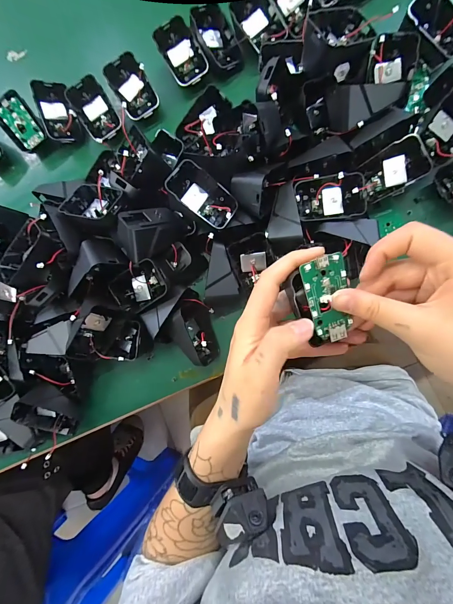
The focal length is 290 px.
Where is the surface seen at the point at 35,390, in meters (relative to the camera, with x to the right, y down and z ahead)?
(-0.219, 0.102, 0.332)

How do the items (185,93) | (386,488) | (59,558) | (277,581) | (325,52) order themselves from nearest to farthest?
(277,581), (386,488), (325,52), (185,93), (59,558)

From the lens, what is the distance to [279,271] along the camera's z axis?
0.209 meters

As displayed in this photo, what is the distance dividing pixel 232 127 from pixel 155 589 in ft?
1.453

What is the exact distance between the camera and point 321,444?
312 millimetres

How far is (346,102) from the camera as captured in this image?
280 mm

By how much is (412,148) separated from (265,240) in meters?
0.166

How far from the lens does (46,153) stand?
1.330 feet

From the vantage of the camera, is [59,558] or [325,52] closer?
[325,52]

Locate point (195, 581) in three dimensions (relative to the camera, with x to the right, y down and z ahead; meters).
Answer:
(-0.027, 0.244, 0.254)

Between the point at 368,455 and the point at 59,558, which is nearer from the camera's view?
the point at 368,455

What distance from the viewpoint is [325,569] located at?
0.626 feet

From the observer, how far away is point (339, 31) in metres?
0.294

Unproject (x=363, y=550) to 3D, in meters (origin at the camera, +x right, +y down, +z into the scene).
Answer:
(0.092, 0.168, 0.196)

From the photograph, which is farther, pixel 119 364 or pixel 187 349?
pixel 119 364

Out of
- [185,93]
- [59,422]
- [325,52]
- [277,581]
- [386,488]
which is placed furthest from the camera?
[185,93]

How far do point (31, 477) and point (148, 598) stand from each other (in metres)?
0.381

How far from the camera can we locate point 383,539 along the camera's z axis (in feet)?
0.652

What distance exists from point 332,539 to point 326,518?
14 mm

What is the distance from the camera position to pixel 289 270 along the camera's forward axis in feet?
0.685

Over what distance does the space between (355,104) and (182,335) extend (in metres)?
0.285

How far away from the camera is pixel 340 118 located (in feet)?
0.968

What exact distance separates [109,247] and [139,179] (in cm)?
7.9
